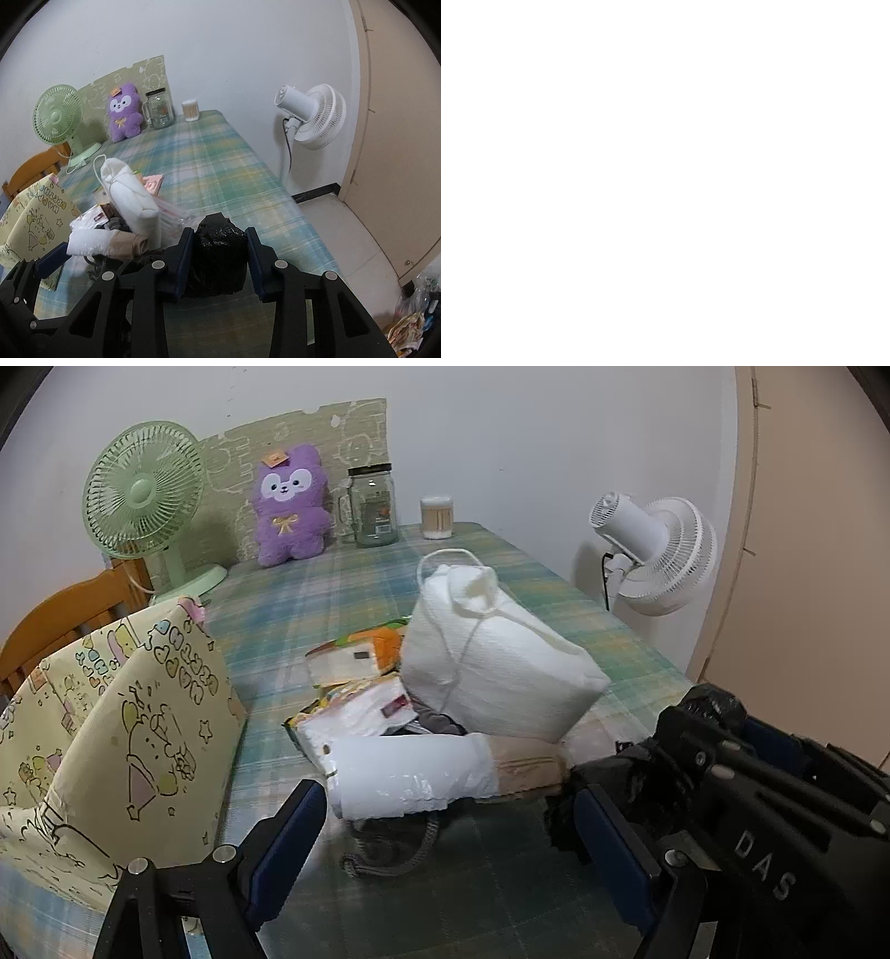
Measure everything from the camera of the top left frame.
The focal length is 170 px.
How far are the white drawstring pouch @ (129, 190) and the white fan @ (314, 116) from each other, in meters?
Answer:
0.63
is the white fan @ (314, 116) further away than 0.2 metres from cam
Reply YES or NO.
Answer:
YES
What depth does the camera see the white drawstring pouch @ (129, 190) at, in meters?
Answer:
0.13
